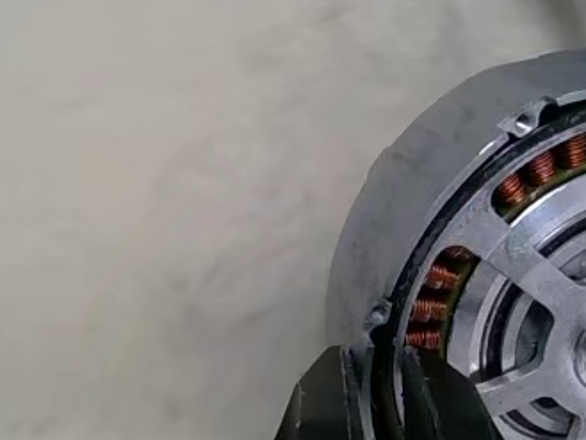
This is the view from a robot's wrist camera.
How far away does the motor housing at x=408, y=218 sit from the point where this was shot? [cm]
Roughly 9.1cm.

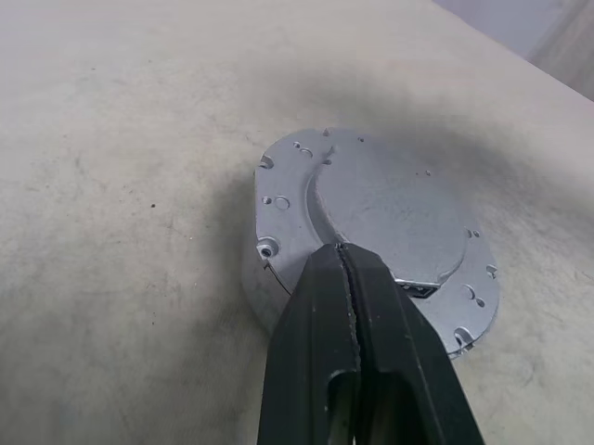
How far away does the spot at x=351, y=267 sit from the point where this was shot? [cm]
Roughly 8.1cm.

